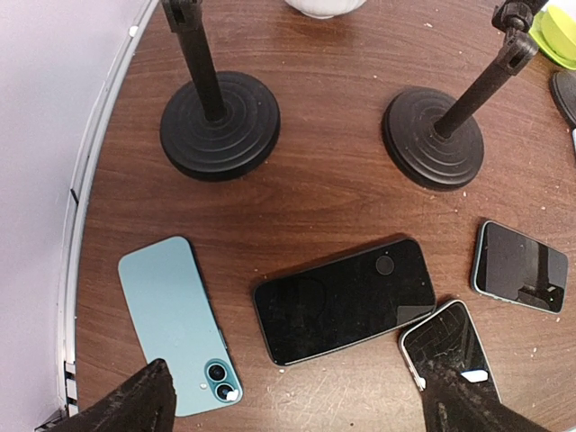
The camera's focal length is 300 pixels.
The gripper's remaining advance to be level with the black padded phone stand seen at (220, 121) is 7.8 inches.
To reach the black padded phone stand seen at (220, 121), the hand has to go left.
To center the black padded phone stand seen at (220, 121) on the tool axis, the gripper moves 2.7 inches left and 2.6 inches up.
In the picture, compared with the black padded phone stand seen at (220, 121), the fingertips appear lower.
